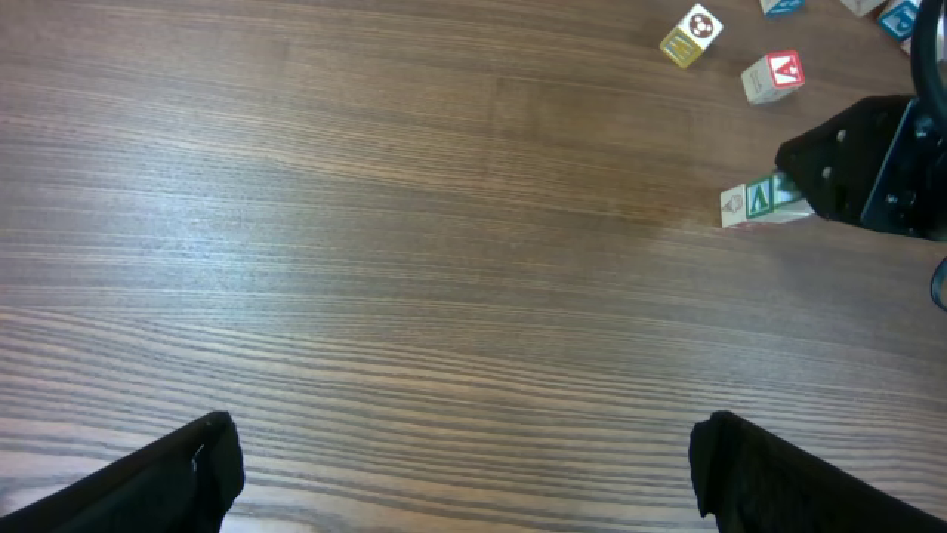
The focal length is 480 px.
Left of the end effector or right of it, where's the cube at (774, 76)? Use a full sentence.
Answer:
With respect to the fingers, the cube at (774, 76) is located on the right.
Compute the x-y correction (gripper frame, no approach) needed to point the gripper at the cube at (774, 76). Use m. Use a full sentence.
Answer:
It's 0.246 m to the right and 0.041 m up in the gripper's frame.
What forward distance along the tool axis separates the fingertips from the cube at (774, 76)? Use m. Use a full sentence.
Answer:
Along where the gripper points, the separation between its tips and the cube at (774, 76) is 0.350 m.
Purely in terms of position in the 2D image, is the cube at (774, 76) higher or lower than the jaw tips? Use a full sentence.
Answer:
In the 2D image, the cube at (774, 76) appears higher than the jaw tips.
